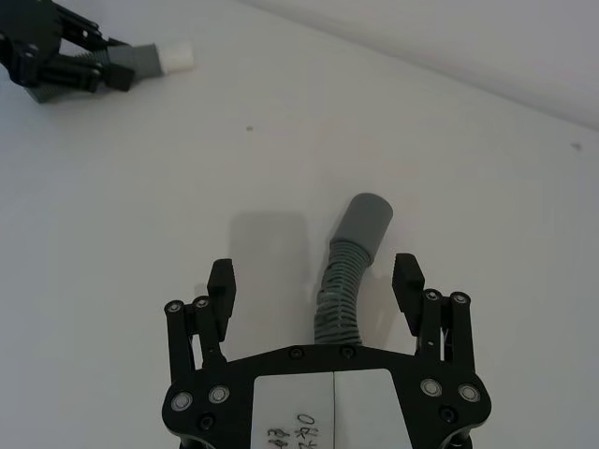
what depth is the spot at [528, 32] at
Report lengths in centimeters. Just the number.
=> 27.6
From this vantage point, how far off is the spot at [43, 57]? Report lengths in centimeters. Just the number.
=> 23.2
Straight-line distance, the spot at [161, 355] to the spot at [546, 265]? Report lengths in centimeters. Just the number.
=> 22.6
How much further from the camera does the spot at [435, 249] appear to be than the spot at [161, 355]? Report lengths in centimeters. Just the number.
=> 3.9
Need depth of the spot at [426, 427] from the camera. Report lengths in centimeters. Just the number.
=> 9.5
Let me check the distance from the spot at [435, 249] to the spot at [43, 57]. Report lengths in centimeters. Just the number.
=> 27.5
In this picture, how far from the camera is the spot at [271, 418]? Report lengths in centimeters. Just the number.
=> 9.6
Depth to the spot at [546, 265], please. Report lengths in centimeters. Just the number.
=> 22.1
